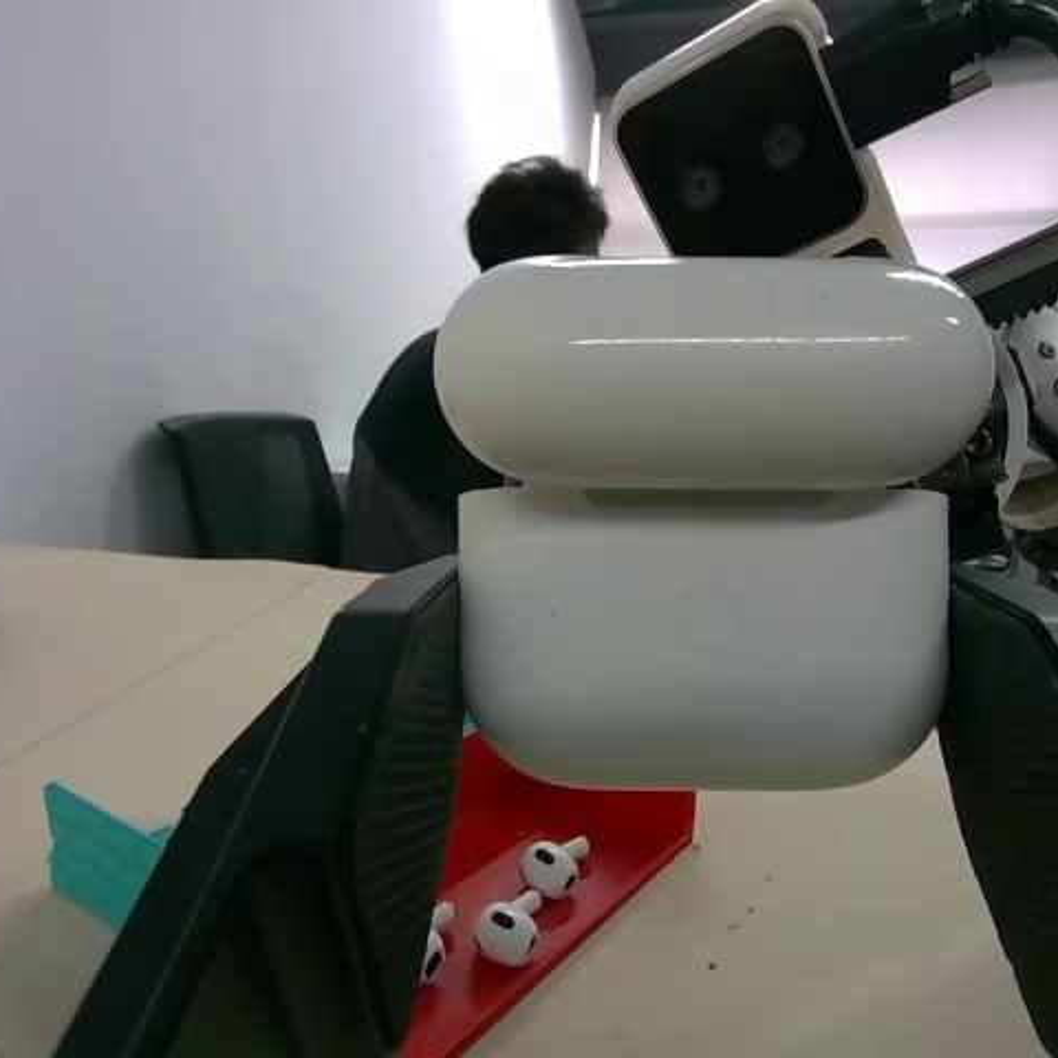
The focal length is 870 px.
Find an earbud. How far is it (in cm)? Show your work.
Location: (547, 865)
Opposite edges: (552, 843), (561, 897)
Apparent size = √((561 − 552)² + (897 − 843)²) = 55 px
True size ≈ 1.8 cm
Distance from the camera = focal length × true size ÷ apparent size = 870 × 1.8 ÷ 55 = 28.5 cm
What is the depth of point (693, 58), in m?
0.16
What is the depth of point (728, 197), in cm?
17.2
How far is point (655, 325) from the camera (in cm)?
7.8
